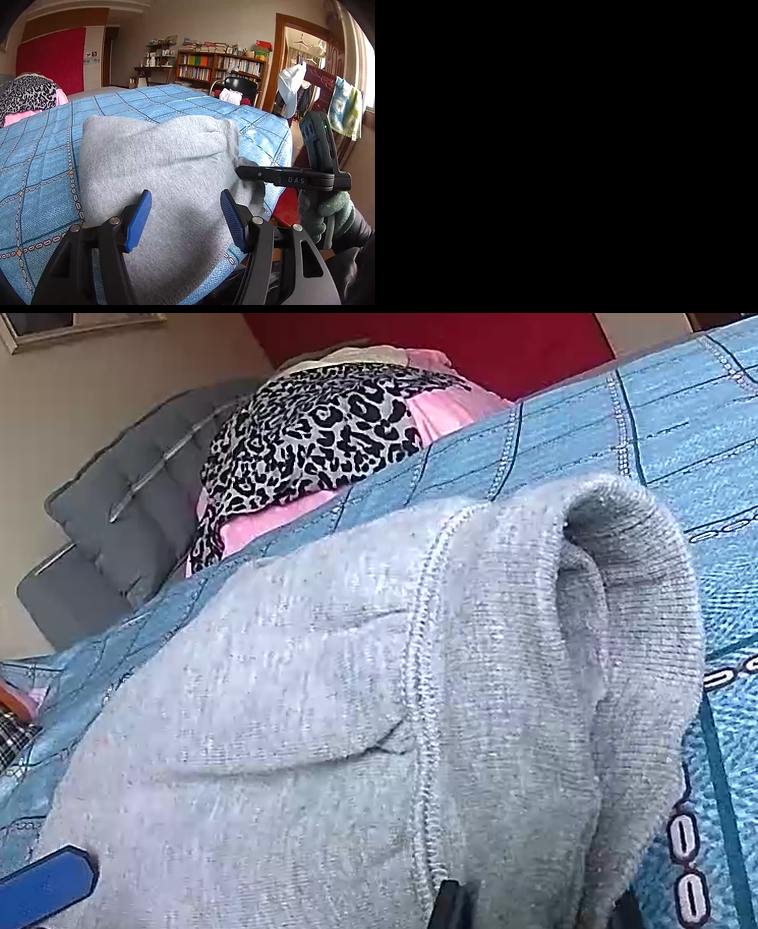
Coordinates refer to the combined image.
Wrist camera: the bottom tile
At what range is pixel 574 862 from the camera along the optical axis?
4.07 inches

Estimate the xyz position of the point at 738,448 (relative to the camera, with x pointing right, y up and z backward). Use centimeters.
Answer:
(22.3, 12.4, -34.9)

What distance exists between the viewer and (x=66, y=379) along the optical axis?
201.4 cm

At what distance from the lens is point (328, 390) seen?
4.477ft

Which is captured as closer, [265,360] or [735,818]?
[735,818]

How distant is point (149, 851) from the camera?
0.175 metres

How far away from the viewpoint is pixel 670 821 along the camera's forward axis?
5.21 inches

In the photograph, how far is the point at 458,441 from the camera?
782 millimetres

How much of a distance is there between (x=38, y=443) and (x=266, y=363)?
2.173m

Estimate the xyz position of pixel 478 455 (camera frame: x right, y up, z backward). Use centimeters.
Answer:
(10.5, 19.2, -69.7)

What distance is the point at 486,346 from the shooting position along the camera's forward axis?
10.978 ft

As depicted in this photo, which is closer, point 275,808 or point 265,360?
point 275,808

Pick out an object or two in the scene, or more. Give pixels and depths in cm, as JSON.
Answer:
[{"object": "pants", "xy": [543, 691], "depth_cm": 11.8}]

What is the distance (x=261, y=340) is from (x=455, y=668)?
4.050 metres

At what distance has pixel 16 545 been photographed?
5.216 ft

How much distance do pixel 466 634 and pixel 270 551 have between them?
2.530 ft

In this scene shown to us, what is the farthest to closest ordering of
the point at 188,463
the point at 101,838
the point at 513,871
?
1. the point at 188,463
2. the point at 101,838
3. the point at 513,871

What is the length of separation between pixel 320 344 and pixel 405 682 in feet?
12.756
